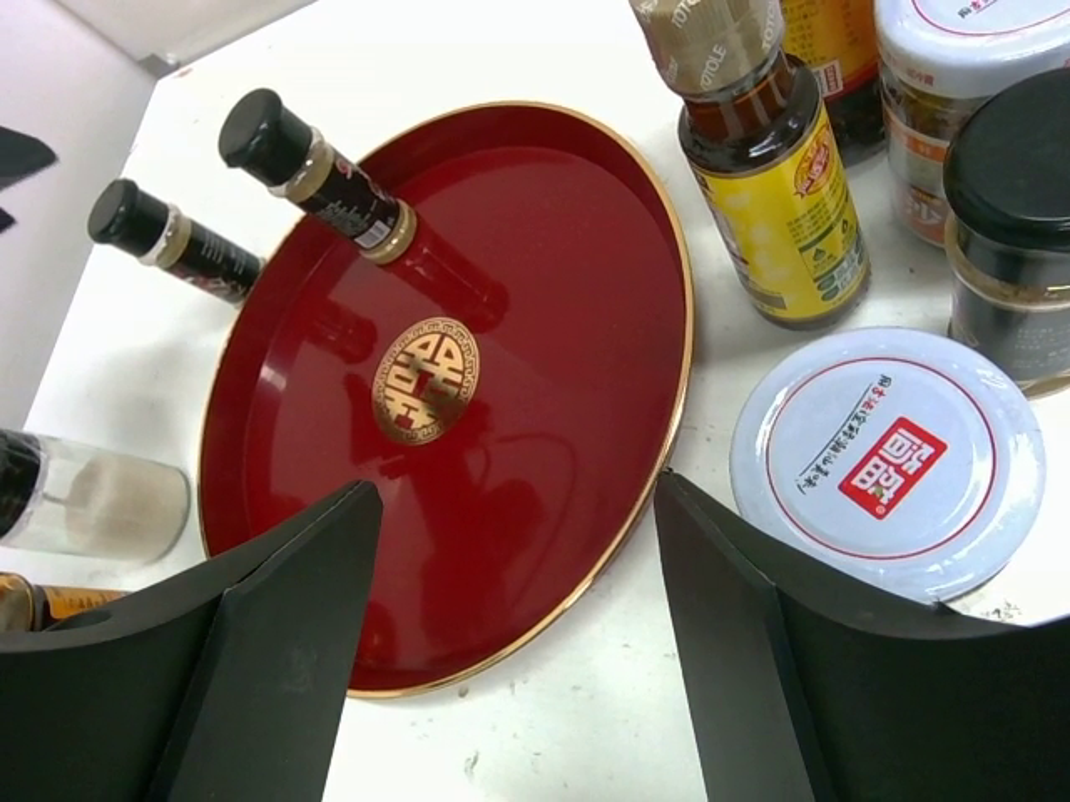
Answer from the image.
How wide do my fingers need to spread to hold the black cap @ 264,141 in centimeters? Round it.
=> 4 cm
What depth does the camera see the white-lidded jar @ 886,458 at in centimeters? Round it.
=> 14 cm
